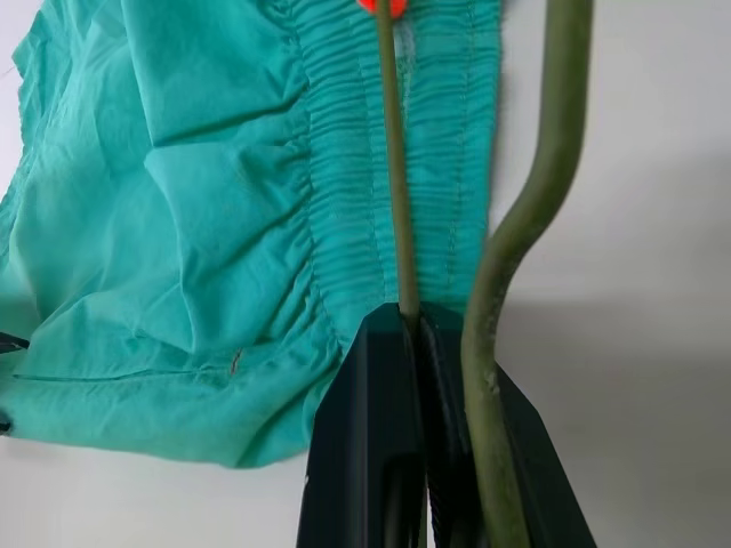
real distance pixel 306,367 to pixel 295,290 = 19 millimeters.
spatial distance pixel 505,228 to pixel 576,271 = 49 millimeters.
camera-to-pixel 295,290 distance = 114 millimeters.
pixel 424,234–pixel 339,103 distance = 42 millimeters.
